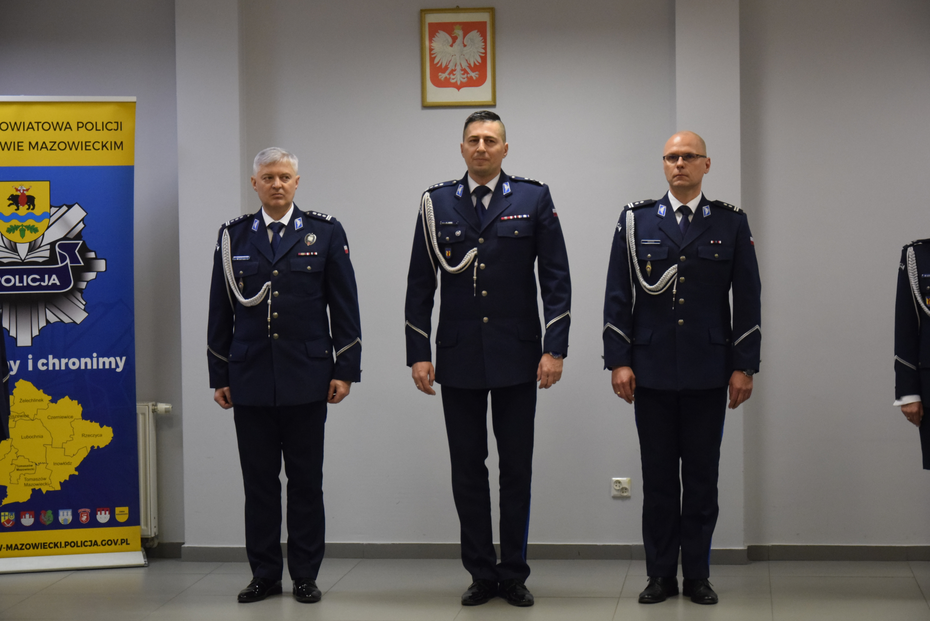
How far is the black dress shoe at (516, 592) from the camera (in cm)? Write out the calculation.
Opposite edges: (498, 595), (533, 595)
Actual span across the view: about 13.9 cm
Apparent span = 533 - 498 = 35 px
Focal length: about 2390 px
Distance = focal length * actual span / apparent span = 2390 * 13.9 / 35 = 949.2 cm
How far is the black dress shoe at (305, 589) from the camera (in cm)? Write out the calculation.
Opposite edges: (292, 592), (321, 592)
Actual span across the view: about 11.8 cm
Apparent span = 321 - 292 = 29 px
Distance = focal length * actual span / apparent span = 2390 * 11.8 / 29 = 972.5 cm
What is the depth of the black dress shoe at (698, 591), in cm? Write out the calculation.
Opposite edges: (682, 593), (716, 593)
Actual span across the view: about 13.4 cm
Apparent span = 716 - 682 = 34 px
Distance = focal length * actual span / apparent span = 2390 * 13.4 / 34 = 941.9 cm
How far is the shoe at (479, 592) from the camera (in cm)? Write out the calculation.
Opposite edges: (462, 594), (497, 594)
Actual span across the view: about 13.8 cm
Apparent span = 497 - 462 = 35 px
Distance = focal length * actual span / apparent span = 2390 * 13.8 / 35 = 942.3 cm
